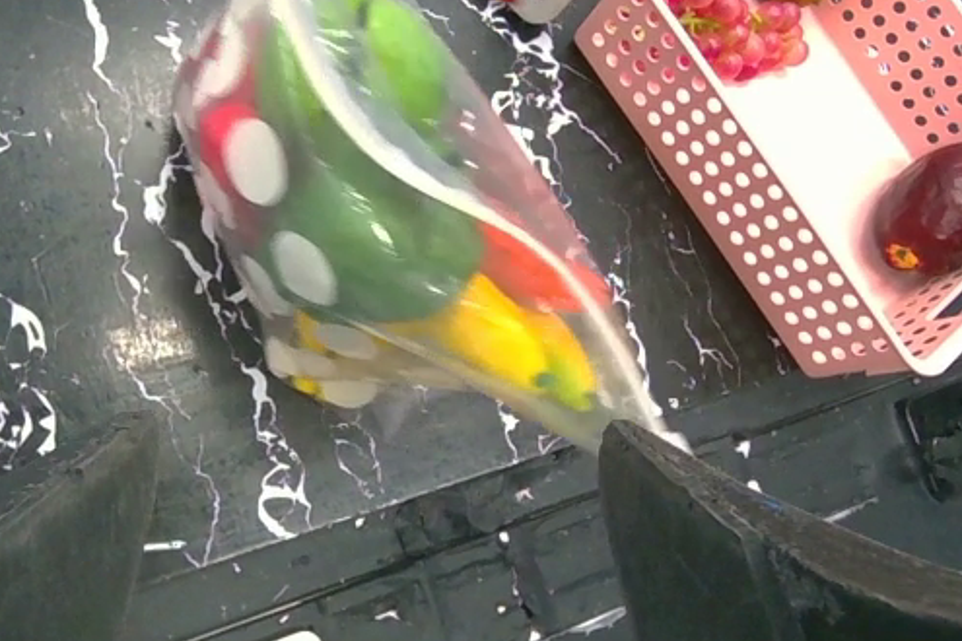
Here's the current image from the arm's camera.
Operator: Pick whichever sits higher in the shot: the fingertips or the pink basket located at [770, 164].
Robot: the pink basket located at [770, 164]
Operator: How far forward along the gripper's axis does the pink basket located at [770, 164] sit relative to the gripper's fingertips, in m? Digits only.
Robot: 0.281
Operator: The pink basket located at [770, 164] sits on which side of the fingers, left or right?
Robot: right
